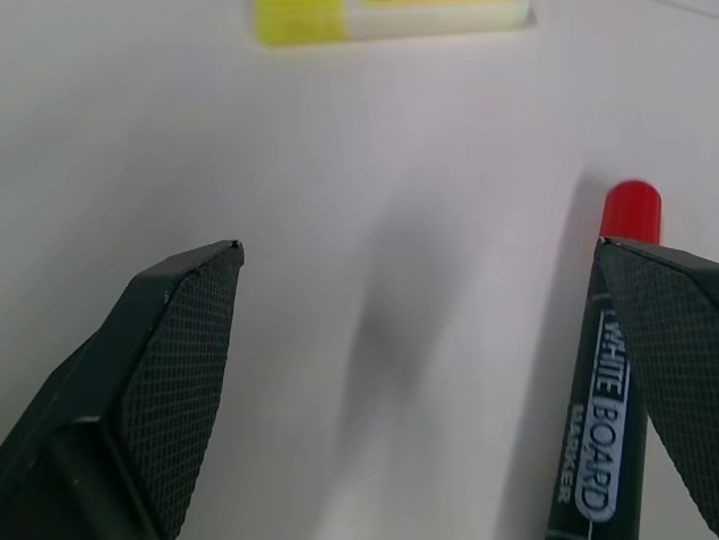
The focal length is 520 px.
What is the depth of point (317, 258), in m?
0.150
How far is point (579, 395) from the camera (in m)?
0.127
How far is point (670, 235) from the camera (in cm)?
16.1
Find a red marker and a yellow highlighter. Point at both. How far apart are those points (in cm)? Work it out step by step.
Red marker: pixel (596, 501), depth ≈ 11.2 cm
Yellow highlighter: pixel (304, 11), depth ≈ 19.5 cm
Gap in the image plane ≈ 15.9 cm
Depth gap = 19.5 - 11.2 = 8.3 cm
Straight-line distance = sqrt(gap in the image plane^2 + depth gap^2) = sqrt(15.9^2 + 8.3^2) = 17.9 cm
